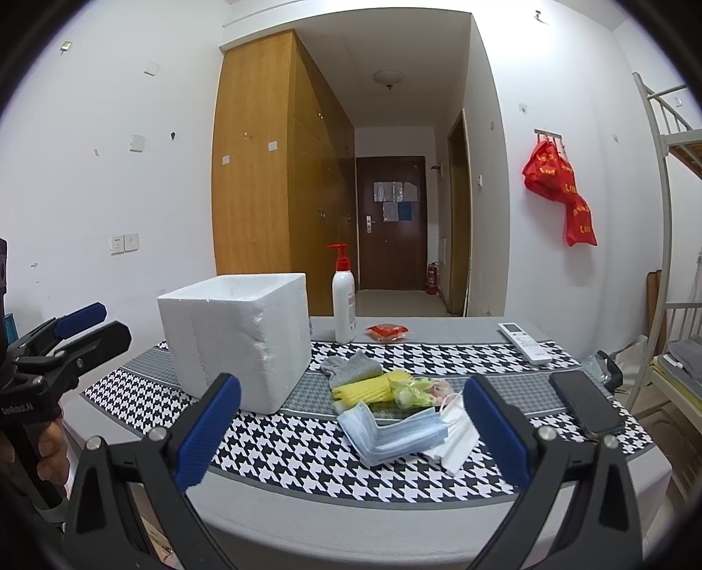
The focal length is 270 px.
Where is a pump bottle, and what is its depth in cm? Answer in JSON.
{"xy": [343, 307], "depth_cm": 52.7}
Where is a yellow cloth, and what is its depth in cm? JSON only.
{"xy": [364, 388], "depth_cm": 34.5}
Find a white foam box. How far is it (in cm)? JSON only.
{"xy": [239, 340], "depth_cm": 29.7}
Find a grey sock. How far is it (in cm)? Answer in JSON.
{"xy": [351, 368], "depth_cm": 41.5}
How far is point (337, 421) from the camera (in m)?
0.317
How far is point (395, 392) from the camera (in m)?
0.323
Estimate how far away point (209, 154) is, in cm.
147.7
